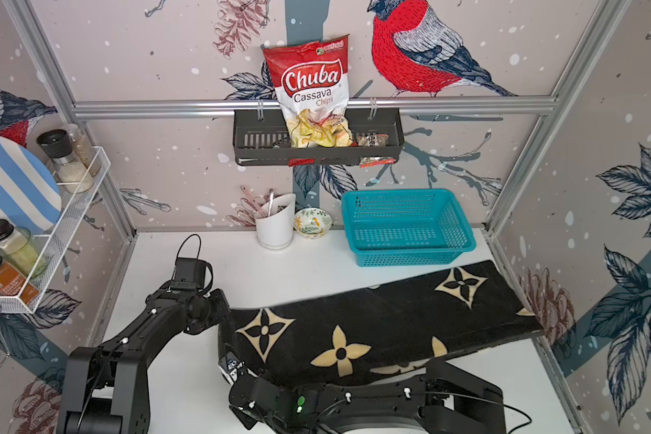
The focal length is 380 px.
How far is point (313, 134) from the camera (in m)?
0.880
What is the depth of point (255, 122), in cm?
92.9
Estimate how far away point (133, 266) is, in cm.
116.3
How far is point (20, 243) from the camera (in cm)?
66.1
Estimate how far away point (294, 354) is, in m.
0.937
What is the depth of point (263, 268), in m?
1.160
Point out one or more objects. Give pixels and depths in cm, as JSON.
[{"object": "white utensil cup", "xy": [275, 222], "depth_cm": 109.4}, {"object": "teal plastic basket", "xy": [399, 226], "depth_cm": 124.3}, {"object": "black-lid spice jar", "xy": [56, 144], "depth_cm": 79.6}, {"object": "red Chuba chips bag", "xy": [310, 80], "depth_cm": 81.1}, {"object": "green spice jar", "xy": [15, 246], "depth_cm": 65.7}, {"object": "white wire spice rack", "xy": [11, 272], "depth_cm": 63.8}]
